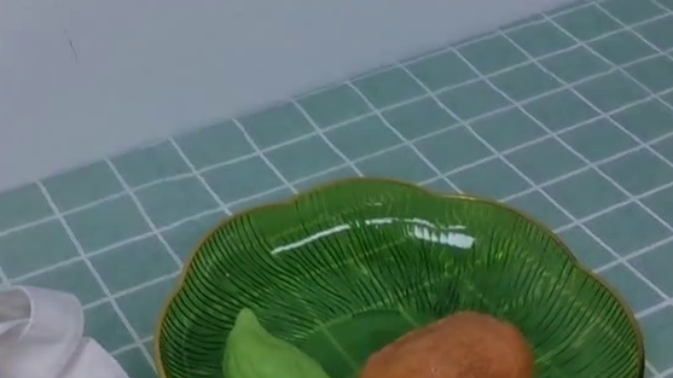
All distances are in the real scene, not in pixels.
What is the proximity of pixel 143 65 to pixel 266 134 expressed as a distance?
0.343ft

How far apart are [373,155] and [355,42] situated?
0.10 m

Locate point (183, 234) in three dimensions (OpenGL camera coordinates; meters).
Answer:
(-0.094, -0.028, -0.662)

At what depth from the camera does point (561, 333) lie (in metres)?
0.60

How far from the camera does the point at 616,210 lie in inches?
27.93

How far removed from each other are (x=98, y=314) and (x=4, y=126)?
0.14 m

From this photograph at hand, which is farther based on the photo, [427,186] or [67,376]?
[427,186]

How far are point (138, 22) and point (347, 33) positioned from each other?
0.17 metres

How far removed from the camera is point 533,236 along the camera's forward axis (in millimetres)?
631

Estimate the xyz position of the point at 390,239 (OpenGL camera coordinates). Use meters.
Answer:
(0.032, -0.030, -0.649)

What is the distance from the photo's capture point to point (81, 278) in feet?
2.06

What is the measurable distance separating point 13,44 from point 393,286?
0.854 feet

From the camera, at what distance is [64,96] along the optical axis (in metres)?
0.67

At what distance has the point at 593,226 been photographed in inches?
27.38

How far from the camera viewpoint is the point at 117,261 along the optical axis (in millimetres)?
640

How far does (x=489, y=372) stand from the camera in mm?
524

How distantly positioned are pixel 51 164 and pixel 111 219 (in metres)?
0.06

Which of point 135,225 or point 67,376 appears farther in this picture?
point 135,225

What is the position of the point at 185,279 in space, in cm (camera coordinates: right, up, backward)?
(-8.1, -4.9, -58.1)

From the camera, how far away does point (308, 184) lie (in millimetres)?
710

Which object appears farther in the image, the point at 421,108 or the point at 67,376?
the point at 421,108
